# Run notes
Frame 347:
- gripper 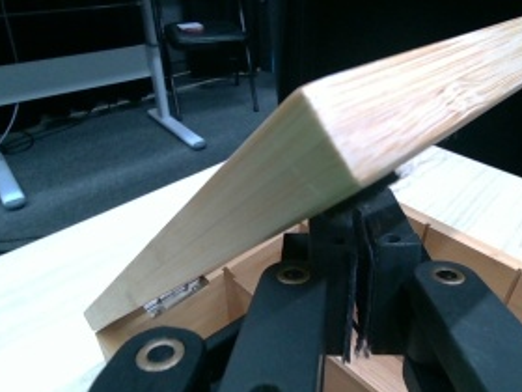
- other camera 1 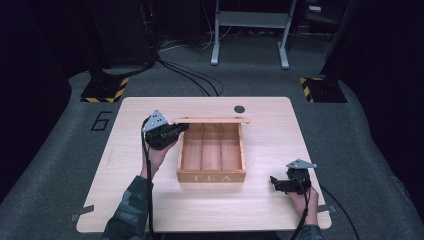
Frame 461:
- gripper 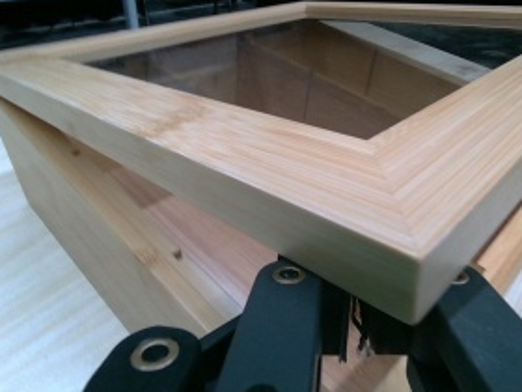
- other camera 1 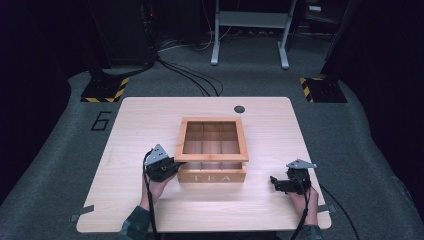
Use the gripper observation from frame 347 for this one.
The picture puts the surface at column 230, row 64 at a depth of 104 in.
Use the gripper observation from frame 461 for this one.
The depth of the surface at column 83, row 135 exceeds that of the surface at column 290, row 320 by 3 in.
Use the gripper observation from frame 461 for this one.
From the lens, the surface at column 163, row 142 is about 4 in away.
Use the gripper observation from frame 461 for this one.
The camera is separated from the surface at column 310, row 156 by 3 in.
